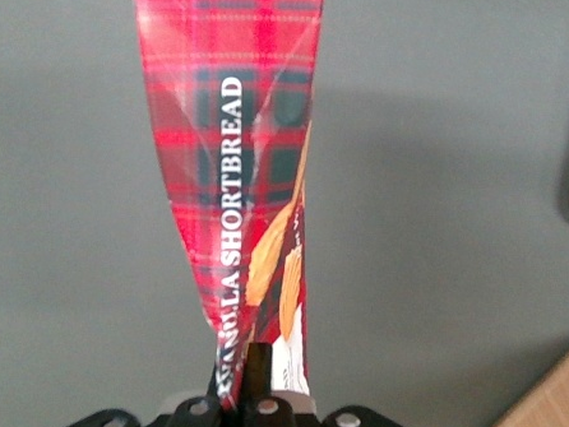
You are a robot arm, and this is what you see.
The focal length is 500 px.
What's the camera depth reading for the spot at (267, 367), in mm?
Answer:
144
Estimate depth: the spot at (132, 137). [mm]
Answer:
458
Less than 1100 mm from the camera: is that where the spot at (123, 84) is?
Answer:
yes
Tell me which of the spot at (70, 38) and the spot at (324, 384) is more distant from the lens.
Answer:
spot at (324, 384)
